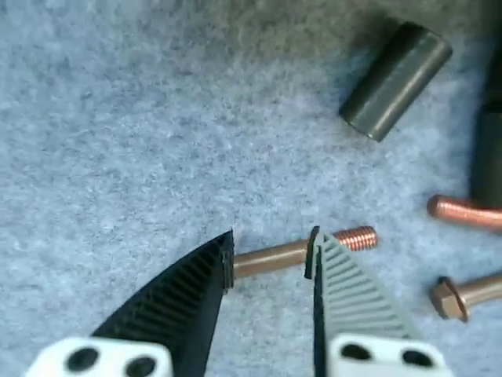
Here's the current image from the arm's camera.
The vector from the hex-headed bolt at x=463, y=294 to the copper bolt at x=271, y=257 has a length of 3.2 inches.
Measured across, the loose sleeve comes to 0.7 inches.
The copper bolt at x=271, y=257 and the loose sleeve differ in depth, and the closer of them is the loose sleeve.
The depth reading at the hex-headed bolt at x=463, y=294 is 5.8 inches.
